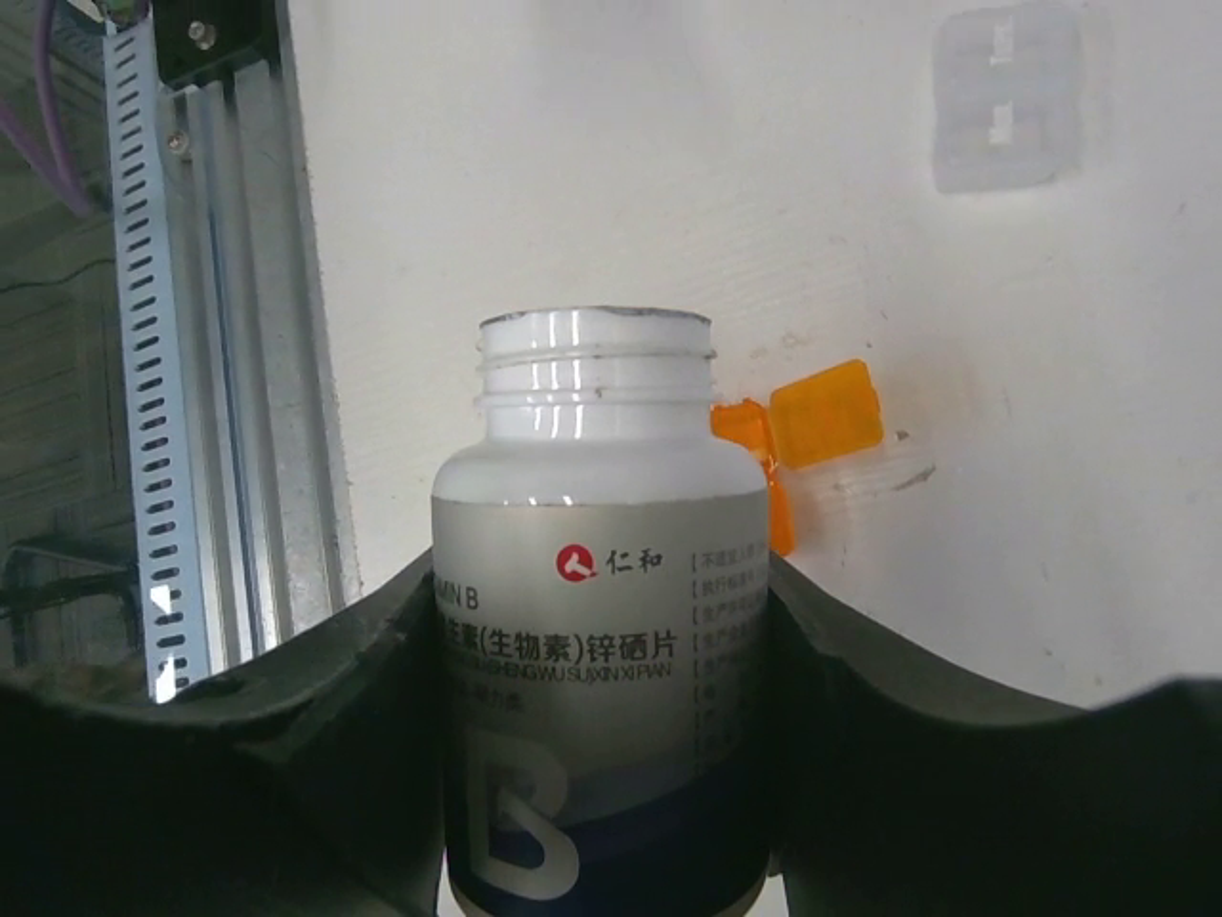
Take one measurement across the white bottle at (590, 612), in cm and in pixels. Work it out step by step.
Actual span ≈ 4.5 cm
Opposite edges: (440, 612), (766, 612)
Span in the image = 766 - 440 = 326 px
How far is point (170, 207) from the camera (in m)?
0.39
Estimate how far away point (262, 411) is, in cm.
35.4
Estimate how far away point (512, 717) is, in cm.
9.3
